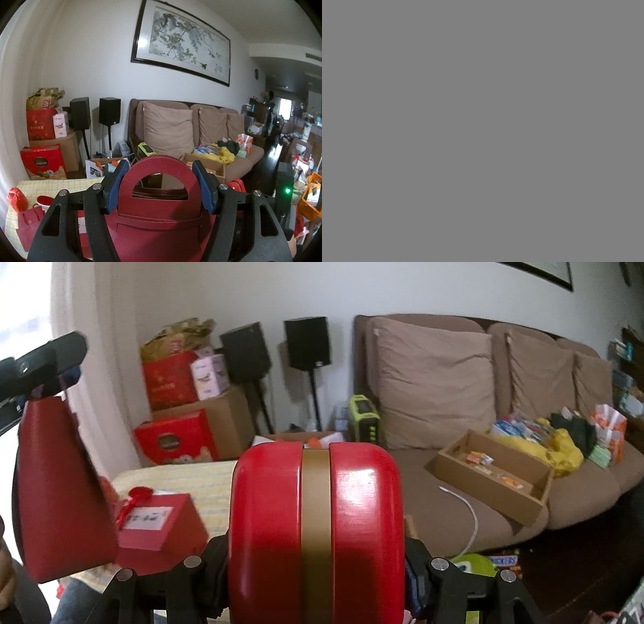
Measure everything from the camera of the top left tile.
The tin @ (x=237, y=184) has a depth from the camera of 18.1 cm.
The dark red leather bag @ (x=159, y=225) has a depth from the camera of 7.4 cm.
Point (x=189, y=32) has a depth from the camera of 125.6 cm.
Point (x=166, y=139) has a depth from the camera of 107.3 cm.
